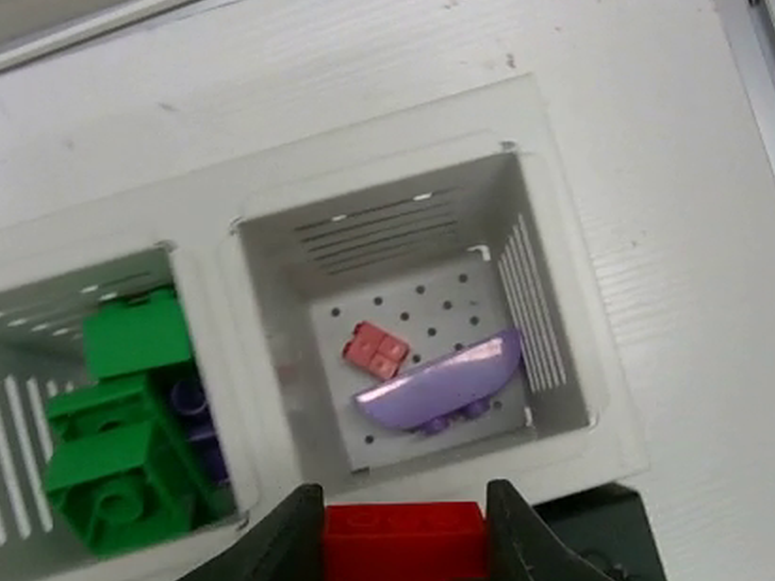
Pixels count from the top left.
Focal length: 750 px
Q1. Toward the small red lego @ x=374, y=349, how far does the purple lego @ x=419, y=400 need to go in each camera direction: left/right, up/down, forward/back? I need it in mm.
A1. left 17 mm, up 19 mm, forward 13 mm

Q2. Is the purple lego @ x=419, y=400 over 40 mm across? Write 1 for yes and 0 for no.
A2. 0

